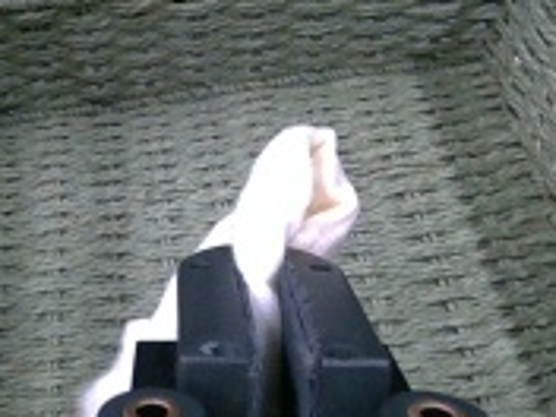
The distance of pixel (390, 1) from the cloth at (308, 181) is about 216 mm.
As the crow flies, pixel (301, 165) to pixel (266, 289) is 36 mm.
The depth of pixel (390, 1) is 320 mm.
The depth of pixel (266, 289) is 97 mm.
Relative to the camera, the cloth at (308, 181) sits at a depth of 127 mm.
